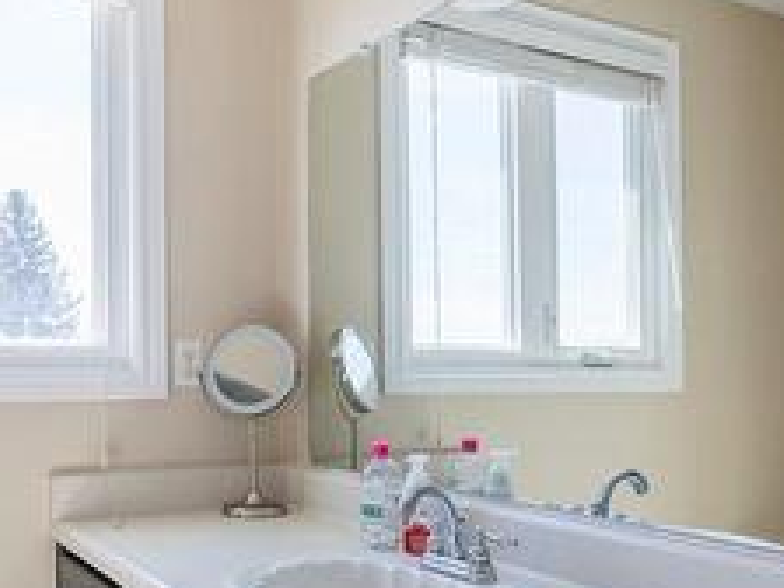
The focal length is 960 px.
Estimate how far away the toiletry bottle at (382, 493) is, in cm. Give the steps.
Endpoints: (380, 438), (380, 550)
Real size ≈ 20.9 cm
Size in the image = 550 - 438 = 112 px
Depth = focal length · real size / size in the image = 960 · 20.9 / 112 = 179.1 cm
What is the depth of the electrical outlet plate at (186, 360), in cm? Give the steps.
Endpoints: (187, 338), (187, 388)
Real size ≈ 11.8 cm
Size in the image = 388 - 338 = 50 px
Depth = focal length · real size / size in the image = 960 · 11.8 / 50 = 226.6 cm
